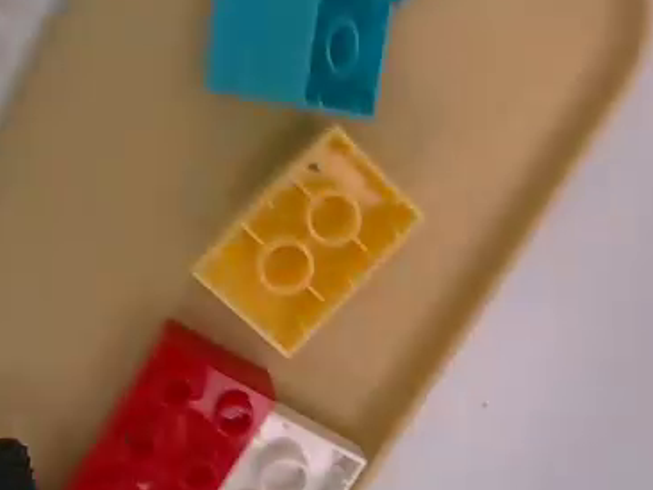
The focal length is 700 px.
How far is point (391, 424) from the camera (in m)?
0.20
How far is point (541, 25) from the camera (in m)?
0.19
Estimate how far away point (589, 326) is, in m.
0.22
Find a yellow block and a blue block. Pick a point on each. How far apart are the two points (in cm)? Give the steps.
Yellow block: pixel (330, 220), depth ≈ 16.8 cm
Blue block: pixel (300, 27), depth ≈ 15.2 cm
Difference in the image plane ≈ 4.2 cm
Depth difference = 16.8 - 15.2 = 1.6 cm
Distance = √(difference in the image plane² + depth difference²) = √(4.2² + 1.6²) = 4.5 cm
